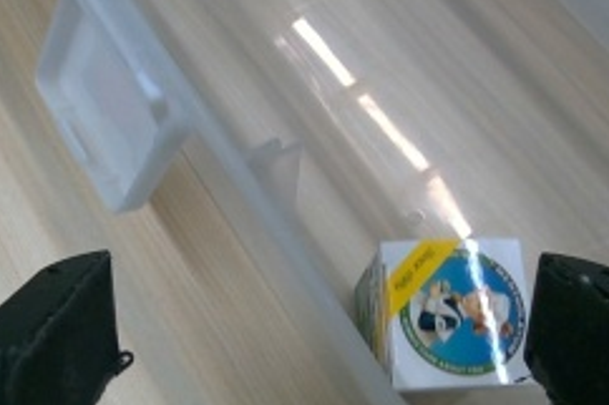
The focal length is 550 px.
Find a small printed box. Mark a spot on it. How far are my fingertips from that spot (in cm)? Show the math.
Where the fingertips would meet: pixel (316, 280), depth: about 11.2 cm
Small printed box: pixel (441, 298), depth: about 16.5 cm
Forward = object depth - fingertip depth = 16.5 - 11.2 = 5.3 cm
Right of the fingertips: about 4.2 cm
Down from the fingertips: about 0.8 cm
Total distance = sqrt(forward^2 + right^2 + down^2) = sqrt(5.3^2 + 4.2^2 + 0.8^2) = 6.8 cm
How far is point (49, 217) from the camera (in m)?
0.244
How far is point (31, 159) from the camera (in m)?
0.253
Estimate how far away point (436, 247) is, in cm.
17.0
